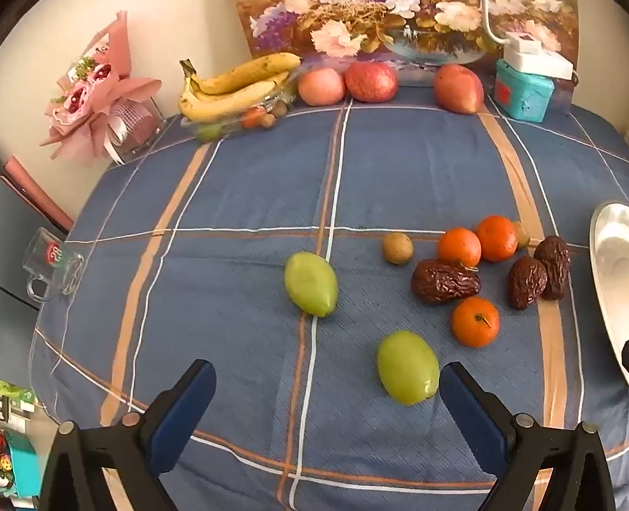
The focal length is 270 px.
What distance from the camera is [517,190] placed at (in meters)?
0.216

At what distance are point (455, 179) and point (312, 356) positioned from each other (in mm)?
217

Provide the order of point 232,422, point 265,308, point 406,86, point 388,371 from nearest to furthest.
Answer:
point 388,371 < point 232,422 < point 265,308 < point 406,86

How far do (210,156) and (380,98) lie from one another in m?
0.262

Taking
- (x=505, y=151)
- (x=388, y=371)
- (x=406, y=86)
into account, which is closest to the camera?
(x=388, y=371)

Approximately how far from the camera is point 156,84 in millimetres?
356

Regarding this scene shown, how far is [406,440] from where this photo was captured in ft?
0.465

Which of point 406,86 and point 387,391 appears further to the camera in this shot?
point 406,86

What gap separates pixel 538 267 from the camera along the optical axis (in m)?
0.152

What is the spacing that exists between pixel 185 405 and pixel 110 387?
255 mm

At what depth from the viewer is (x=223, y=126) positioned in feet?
1.197

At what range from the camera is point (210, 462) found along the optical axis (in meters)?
0.159

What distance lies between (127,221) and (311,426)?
0.394 metres

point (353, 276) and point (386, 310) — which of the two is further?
point (353, 276)

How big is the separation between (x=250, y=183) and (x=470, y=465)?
0.346 meters

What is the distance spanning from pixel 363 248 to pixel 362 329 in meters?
0.070

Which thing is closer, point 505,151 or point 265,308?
point 265,308

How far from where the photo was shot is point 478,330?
149 mm

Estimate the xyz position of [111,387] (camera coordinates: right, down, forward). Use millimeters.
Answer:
(-235, 141, 214)

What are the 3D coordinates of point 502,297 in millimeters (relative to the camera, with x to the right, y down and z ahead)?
(150, 30, 175)

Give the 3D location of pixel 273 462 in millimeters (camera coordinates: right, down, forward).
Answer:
(-32, 149, 152)

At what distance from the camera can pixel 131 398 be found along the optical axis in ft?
0.664

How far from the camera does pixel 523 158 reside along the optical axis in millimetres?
232
